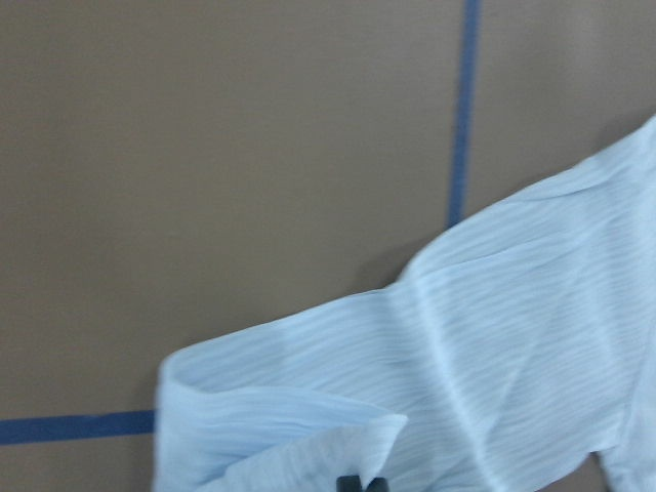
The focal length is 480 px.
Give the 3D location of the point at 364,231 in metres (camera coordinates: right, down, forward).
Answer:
(0.018, -0.009, 0.238)

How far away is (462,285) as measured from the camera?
0.845 feet

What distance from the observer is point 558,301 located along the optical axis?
11.05 inches

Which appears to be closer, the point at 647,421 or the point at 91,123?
the point at 91,123

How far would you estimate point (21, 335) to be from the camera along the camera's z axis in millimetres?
188

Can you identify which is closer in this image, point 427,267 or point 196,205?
point 196,205

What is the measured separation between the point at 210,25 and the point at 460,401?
223 millimetres

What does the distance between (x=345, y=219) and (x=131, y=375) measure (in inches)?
4.68

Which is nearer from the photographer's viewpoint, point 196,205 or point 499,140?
point 196,205

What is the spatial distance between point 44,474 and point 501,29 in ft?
1.01

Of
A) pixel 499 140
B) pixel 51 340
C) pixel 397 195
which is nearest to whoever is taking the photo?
pixel 51 340

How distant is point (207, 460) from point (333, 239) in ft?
0.38

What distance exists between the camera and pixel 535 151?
27.4 cm

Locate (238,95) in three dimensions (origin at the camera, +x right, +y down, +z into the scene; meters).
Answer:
(-0.041, -0.070, 0.217)

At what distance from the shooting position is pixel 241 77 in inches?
8.54

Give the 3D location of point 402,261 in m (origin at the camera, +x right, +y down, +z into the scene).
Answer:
(0.038, 0.007, 0.246)

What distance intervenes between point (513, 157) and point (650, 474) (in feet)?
0.75

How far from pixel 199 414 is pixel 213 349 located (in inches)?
1.13

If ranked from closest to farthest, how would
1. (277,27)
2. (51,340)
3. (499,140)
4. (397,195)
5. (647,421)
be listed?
(51,340), (277,27), (397,195), (499,140), (647,421)

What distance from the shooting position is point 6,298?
0.19 metres

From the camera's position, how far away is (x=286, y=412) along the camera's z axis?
0.22m

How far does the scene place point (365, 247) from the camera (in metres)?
0.24

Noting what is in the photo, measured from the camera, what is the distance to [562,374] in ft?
0.92
